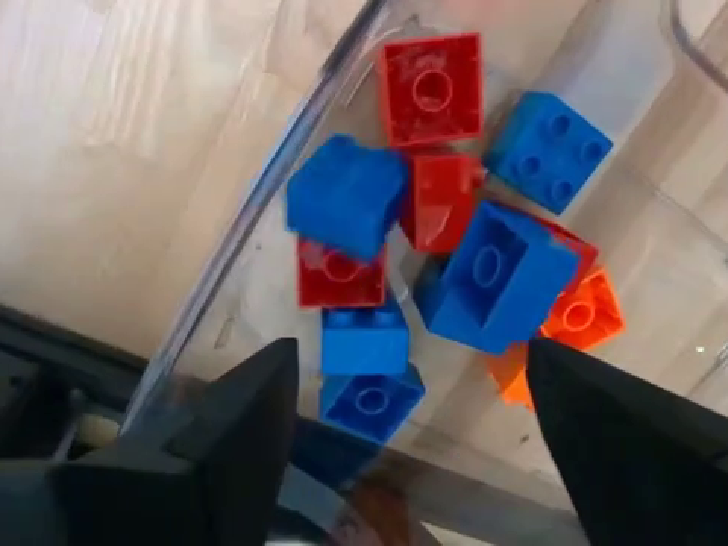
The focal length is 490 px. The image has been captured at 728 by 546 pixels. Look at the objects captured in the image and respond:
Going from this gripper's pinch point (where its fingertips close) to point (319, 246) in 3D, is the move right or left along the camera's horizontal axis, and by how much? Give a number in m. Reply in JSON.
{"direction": "left", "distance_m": 0.025}

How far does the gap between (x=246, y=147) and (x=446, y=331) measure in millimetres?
99

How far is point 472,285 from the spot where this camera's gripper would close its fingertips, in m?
0.061

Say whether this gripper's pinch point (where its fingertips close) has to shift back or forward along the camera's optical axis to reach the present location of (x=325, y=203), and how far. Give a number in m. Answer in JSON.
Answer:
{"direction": "forward", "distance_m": 0.040}

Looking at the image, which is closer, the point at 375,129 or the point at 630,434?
the point at 630,434

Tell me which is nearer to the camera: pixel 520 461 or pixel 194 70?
pixel 194 70

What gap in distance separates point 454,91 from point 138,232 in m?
0.128

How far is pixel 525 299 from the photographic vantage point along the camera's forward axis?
14.8 centimetres

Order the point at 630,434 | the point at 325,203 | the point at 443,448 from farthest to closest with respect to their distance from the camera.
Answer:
the point at 443,448, the point at 325,203, the point at 630,434

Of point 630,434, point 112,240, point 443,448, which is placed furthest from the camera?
point 443,448

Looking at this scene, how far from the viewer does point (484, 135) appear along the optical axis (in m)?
0.188

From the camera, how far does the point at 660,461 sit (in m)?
0.063

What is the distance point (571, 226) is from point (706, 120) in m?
0.066

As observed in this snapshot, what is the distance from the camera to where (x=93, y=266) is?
19.3 cm

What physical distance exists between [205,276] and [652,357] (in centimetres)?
21.5

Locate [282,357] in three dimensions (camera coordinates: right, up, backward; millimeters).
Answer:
(-15, -16, -93)

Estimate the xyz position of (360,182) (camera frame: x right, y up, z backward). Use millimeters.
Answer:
(-1, 28, -152)

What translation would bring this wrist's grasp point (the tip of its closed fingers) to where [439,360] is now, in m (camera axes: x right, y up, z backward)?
(0.024, -0.020, -0.116)

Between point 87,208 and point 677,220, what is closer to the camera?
point 87,208

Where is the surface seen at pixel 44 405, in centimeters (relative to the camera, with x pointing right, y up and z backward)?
(-12.1, -5.0, -18.4)

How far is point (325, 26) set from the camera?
0.169 metres

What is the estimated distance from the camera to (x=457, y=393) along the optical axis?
23.4cm

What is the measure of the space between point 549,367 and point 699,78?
0.167 metres

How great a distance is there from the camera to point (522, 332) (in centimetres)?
15.3

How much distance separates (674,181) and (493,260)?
0.108 metres

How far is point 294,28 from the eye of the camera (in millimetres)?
168

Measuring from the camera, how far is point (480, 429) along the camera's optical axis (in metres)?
0.244
